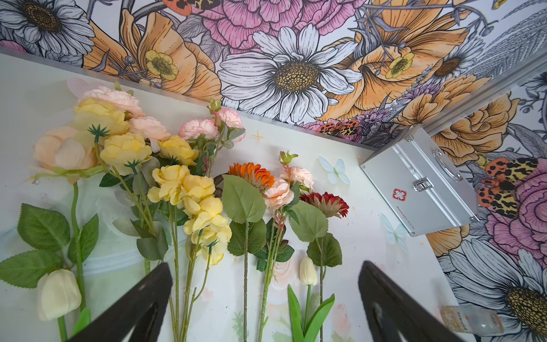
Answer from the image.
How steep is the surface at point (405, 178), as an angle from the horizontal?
90 degrees
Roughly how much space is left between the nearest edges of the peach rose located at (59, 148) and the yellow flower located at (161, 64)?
189 millimeters
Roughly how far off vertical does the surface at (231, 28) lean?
1 degree
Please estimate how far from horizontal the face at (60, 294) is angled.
30 degrees
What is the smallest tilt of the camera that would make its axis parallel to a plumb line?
42 degrees
